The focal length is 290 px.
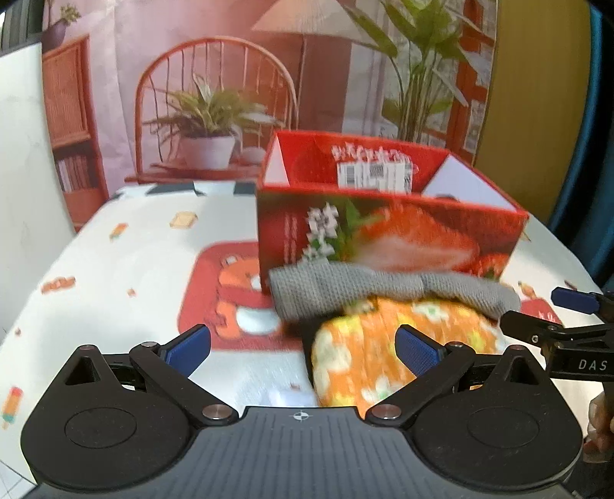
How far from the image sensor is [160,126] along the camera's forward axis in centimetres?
60.4

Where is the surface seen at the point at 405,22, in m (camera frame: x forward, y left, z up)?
(0.468, -0.242, 0.553)

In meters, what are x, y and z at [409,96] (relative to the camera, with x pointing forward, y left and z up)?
(0.589, -0.264, 0.397)

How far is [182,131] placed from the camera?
2.036 feet

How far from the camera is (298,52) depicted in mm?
525

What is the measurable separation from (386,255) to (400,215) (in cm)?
4.7

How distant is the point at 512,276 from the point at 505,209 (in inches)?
7.29

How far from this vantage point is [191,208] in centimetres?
47.5

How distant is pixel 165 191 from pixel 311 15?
505 millimetres

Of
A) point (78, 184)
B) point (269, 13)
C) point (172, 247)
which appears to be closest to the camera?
point (172, 247)

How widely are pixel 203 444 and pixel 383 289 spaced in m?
0.221

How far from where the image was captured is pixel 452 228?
10.44 inches

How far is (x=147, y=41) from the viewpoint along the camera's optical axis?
45.9 centimetres

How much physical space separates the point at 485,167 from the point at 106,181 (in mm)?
1097

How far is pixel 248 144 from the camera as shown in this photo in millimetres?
660

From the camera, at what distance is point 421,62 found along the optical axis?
0.531 m

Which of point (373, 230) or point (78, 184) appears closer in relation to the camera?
point (373, 230)

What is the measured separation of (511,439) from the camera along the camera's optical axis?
0.131 ft

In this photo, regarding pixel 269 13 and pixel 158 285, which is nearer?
pixel 158 285

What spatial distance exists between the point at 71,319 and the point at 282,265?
0.266m

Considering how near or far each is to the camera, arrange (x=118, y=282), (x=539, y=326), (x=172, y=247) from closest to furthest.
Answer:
(x=539, y=326) < (x=118, y=282) < (x=172, y=247)

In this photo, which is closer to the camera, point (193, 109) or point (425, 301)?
point (425, 301)

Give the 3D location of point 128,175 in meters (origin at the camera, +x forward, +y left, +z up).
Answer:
(0.671, 0.484, 0.230)
